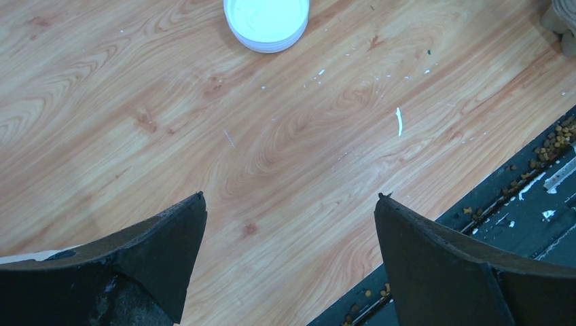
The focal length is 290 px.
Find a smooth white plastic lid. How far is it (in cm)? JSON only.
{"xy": [267, 22], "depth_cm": 32.3}
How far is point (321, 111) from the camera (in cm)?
33.8
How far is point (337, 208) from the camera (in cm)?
32.2
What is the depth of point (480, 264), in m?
0.07
